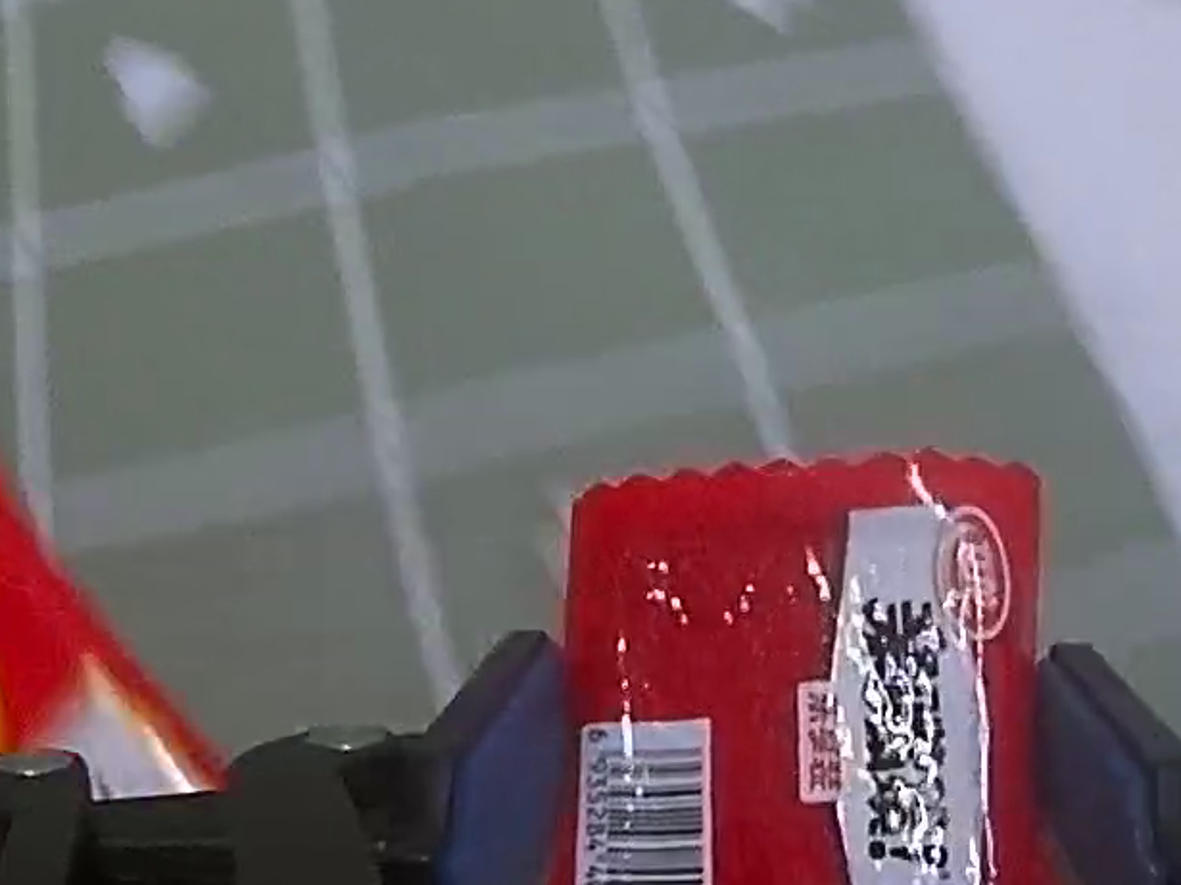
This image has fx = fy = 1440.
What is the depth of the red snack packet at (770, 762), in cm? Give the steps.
Real size ≈ 4.1 cm
Endpoints: (570, 764), (1035, 760)
Size in the image = √((1035 - 570)² + (764 - 760)²) = 465 px
Distance from the camera = focal length × real size / size in the image = 1440 × 4.1 / 465 = 12.7 cm
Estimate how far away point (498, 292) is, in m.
0.197
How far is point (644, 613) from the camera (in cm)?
13.0
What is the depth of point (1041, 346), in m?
0.204
